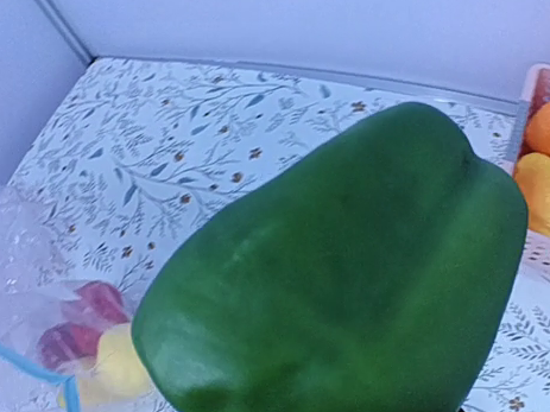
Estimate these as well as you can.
Question: Is pixel (511, 334) out past 10 cm from the camera? (Y/N)
Answer: Y.

Question: Is pixel (51, 144) out past 100 cm from the camera? (Y/N)
Answer: N.

Question: Is pixel (542, 317) out past 13 cm from the camera? (Y/N)
Answer: Y.

Question: Is pixel (265, 195) out past 5 cm from the camera? (Y/N)
Answer: Y.

Question: Is pixel (187, 201) out past 94 cm from the camera? (Y/N)
Answer: N.

Question: Is pixel (326, 314) out past 10 cm from the camera? (Y/N)
Answer: N.

Question: Along the viewing direction, how far away is pixel (399, 344)? Report lengths in centimeters.
Answer: 6.4 cm, roughly.

Question: Any idea how far pixel (399, 344) is from pixel (326, 314)? Report lengths in centimeters.
Answer: Approximately 1.4 cm.

